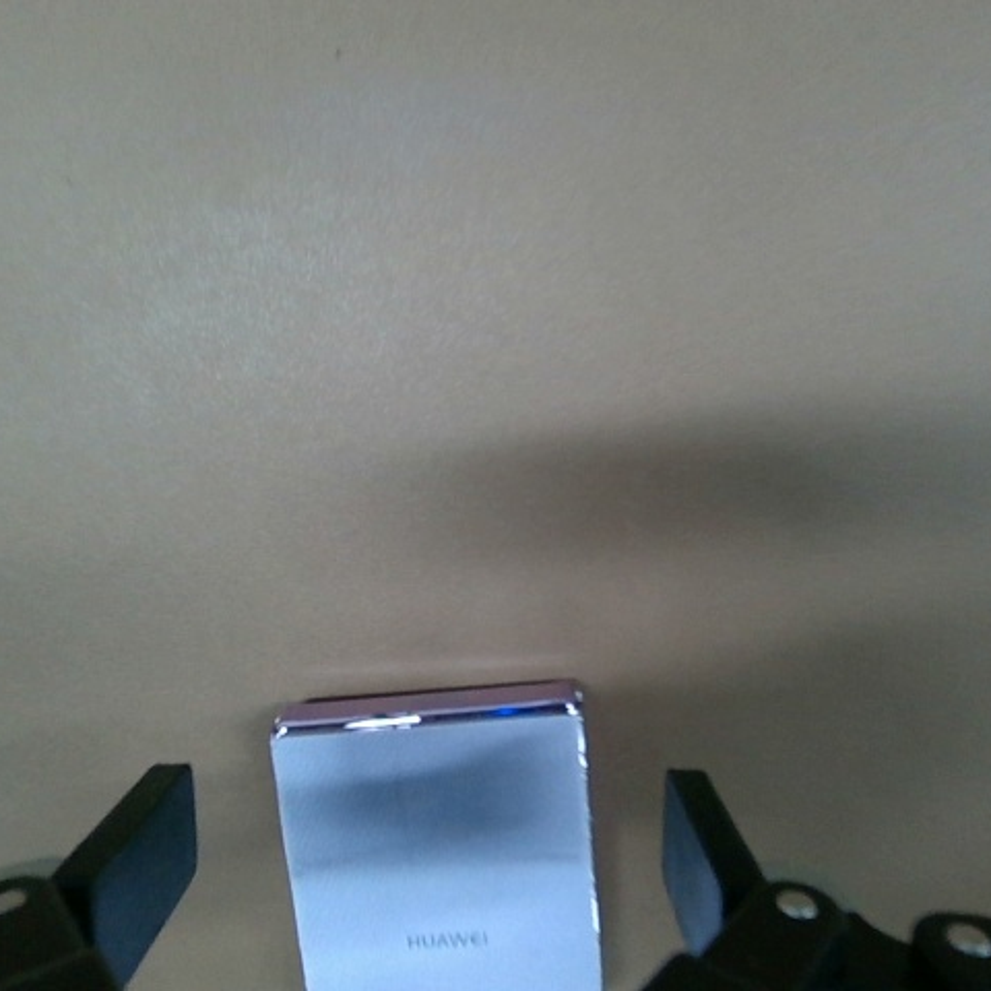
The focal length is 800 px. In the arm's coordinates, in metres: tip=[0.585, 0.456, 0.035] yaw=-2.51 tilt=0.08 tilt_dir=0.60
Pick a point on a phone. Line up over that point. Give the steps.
Phone: at (442, 847)
Spot straight below the gripper: (449, 748)
Gap right in the picture ≈ -0.002 m
Gap up in the picture ≈ -0.025 m
Picture right, in the arm's axes = (cos(yaw), sin(yaw)) = (cos(-2.51), sin(-2.51)) = (-0.807, -0.590)
Picture up, in the arm's axes = (-sin(yaw), cos(yaw)) = (0.590, -0.807)
Move = gap right × picture right + gap up × picture up = -0.002 × (-0.807, -0.590) + (-0.025) × (0.590, -0.807) = (-0.013, 0.021) m
New position = tip + move = (0.585, 0.456) + (-0.013, 0.021) = (0.572, 0.477) m
Length of the move = √((-0.013)² + 0.021²) = 0.025 m
Already lined up (within 0.02 m)? 0.025 ≥ 0.02, so no
